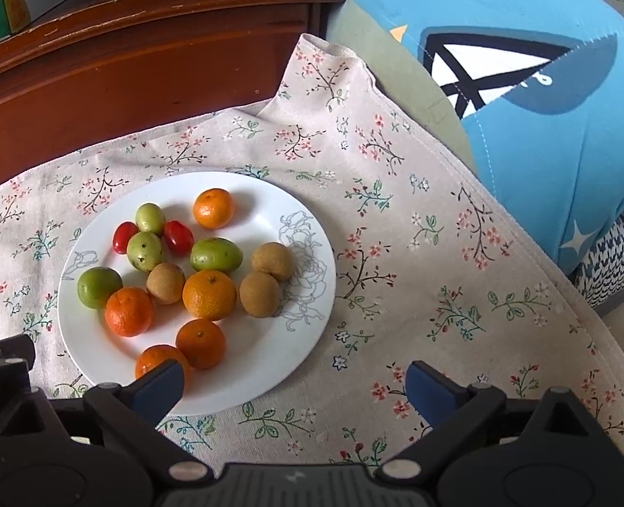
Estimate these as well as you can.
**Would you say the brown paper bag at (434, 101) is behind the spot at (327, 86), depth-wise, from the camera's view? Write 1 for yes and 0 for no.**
No brown paper bag in view.

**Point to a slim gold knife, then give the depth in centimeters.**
Not in this picture.

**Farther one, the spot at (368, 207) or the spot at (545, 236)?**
The spot at (368, 207).

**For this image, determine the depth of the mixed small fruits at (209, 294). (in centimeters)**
21.4 centimeters.

